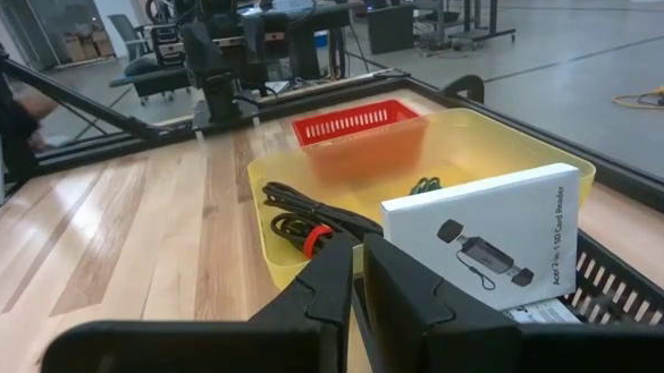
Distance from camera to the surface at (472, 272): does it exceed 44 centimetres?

no

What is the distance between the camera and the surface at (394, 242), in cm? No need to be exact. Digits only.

21

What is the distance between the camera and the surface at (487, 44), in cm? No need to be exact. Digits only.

427

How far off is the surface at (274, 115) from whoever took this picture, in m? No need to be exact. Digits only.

0.71

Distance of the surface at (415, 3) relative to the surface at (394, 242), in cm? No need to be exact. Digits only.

479

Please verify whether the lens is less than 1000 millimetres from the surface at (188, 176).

yes

